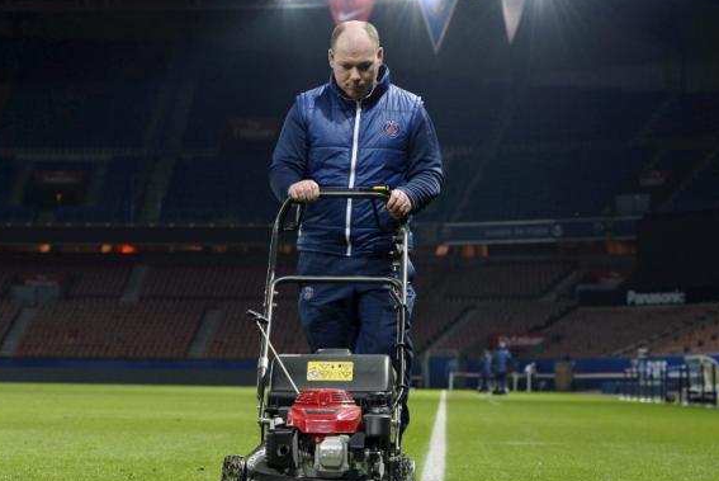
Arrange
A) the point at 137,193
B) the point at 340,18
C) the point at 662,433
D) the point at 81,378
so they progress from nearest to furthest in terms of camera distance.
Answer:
the point at 662,433 < the point at 340,18 < the point at 81,378 < the point at 137,193

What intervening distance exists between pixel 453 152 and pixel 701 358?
28.1m

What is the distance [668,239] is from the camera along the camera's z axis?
44.6 meters

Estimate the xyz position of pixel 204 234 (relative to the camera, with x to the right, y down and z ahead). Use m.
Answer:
(-6.49, -0.27, 52.06)

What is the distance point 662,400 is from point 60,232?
3023cm

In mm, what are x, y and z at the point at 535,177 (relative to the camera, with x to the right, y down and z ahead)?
(7219, -2594, 50993)

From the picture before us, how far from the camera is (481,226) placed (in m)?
50.1

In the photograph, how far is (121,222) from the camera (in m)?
52.2

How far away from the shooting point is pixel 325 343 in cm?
611

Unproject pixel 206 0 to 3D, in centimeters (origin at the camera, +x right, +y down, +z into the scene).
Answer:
(-535, -835, 4344)

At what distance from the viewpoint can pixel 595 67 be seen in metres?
53.7

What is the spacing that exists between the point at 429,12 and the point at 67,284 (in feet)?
75.7

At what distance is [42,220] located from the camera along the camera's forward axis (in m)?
52.7

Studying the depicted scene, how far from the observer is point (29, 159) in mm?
55144

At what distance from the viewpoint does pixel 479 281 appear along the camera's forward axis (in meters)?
52.5

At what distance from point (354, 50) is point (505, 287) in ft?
151

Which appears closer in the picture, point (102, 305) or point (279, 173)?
point (279, 173)

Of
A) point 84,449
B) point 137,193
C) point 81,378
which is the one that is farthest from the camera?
point 137,193

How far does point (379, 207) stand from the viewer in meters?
6.05

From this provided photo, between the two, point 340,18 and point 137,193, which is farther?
point 137,193

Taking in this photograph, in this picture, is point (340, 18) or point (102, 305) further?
point (102, 305)

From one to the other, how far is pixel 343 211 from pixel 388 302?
1.63 feet

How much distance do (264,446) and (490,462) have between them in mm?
4148
